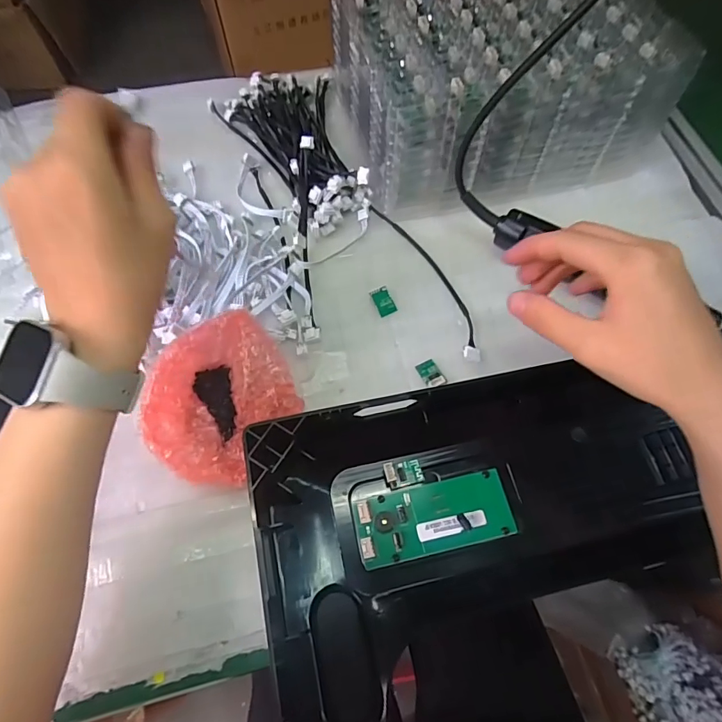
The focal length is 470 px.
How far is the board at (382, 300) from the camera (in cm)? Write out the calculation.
Edges: (376, 289), (390, 315)
Real span ≈ 2.6 cm
Span in the image = √((390 − 376)² + (315 − 289)²) = 30 px
Distance from the camera = focal length × real span ÷ span in the image = 470 × 2.6 ÷ 30 = 40.7 cm
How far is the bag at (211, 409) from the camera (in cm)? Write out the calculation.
Edges: (267, 331), (164, 464)
Real span ≈ 12.1 cm
Span in the image = √((267 − 164)² + (464 − 331)²) = 168 px
Distance from the camera = focal length × real span ÷ span in the image = 470 × 12.1 ÷ 168 = 33.9 cm
